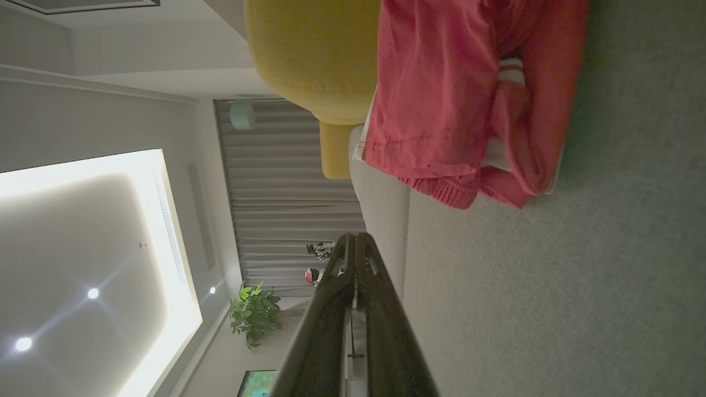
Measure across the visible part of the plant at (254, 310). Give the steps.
True size ~ 70.8 cm
Edges: (233, 328), (274, 295)
Size in the image = sqrt((274 - 233)**2 + (328 - 295)**2) = 53 px
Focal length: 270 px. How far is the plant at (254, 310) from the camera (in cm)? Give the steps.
Distance = focal length * true size / size in the image = 270 * 70.8 / 53 = 360.7 cm
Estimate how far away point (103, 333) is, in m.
2.193
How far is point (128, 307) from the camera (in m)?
2.469
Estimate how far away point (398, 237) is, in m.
0.713
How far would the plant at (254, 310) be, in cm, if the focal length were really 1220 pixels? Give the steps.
Distance = focal length * true size / size in the image = 1220 * 70.8 / 53 = 1629.7 cm
